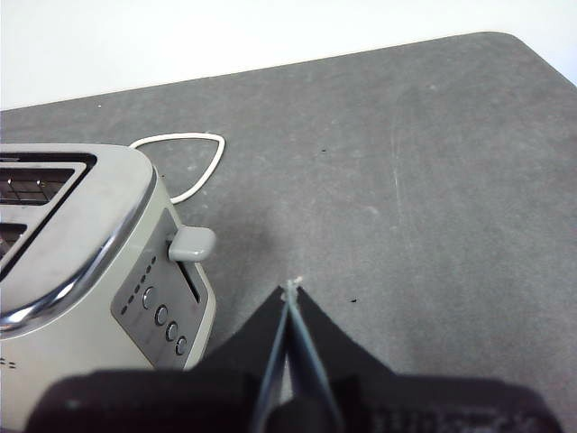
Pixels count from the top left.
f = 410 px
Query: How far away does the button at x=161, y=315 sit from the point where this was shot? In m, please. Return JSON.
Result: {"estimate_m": 0.276}
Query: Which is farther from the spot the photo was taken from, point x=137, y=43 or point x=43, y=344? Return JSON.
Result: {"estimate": "point x=137, y=43"}
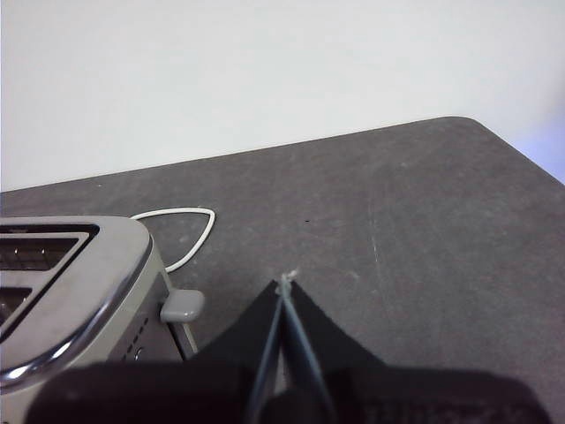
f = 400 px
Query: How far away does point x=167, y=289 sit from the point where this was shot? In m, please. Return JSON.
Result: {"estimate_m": 0.309}
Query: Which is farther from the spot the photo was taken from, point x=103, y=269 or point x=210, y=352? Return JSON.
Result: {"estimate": "point x=103, y=269"}
